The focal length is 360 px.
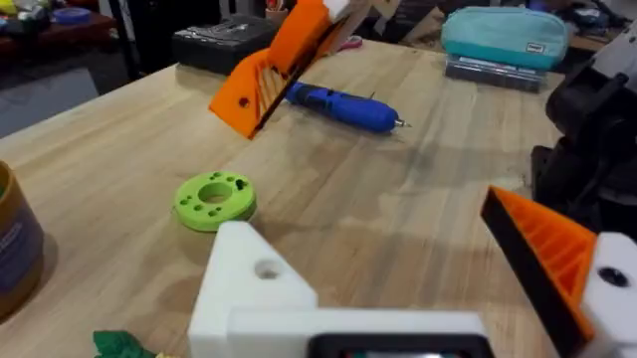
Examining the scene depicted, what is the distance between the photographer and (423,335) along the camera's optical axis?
9.7cm

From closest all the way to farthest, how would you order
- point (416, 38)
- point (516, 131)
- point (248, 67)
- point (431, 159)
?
1. point (248, 67)
2. point (431, 159)
3. point (516, 131)
4. point (416, 38)

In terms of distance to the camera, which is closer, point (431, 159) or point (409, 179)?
point (409, 179)

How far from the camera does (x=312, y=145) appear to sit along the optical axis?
0.535 meters

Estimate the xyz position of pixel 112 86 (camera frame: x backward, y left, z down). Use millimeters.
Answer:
(-2684, 1501, -716)

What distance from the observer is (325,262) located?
0.362 m

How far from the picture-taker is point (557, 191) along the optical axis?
41.6cm

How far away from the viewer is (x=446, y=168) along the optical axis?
501 millimetres

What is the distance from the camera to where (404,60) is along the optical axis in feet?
2.770

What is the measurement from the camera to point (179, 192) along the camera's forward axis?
0.408 metres

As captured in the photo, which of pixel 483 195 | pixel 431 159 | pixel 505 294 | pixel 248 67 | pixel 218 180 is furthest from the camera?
pixel 431 159

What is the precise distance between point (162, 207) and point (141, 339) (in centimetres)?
16.3

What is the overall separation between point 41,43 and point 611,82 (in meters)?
1.530

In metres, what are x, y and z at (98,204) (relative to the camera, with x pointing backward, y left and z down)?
(-0.417, 0.251, 0.025)

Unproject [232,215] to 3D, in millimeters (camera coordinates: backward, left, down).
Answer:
(-383, 88, 35)

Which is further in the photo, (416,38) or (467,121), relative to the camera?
(416,38)

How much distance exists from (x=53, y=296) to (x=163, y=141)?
0.262m

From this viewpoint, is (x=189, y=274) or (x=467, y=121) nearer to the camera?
(x=189, y=274)

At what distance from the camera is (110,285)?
1.084 ft

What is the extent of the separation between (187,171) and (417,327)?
0.425m

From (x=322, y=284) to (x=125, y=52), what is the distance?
2769mm

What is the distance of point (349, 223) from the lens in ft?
1.338

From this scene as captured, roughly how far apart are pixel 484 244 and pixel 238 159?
0.323 metres
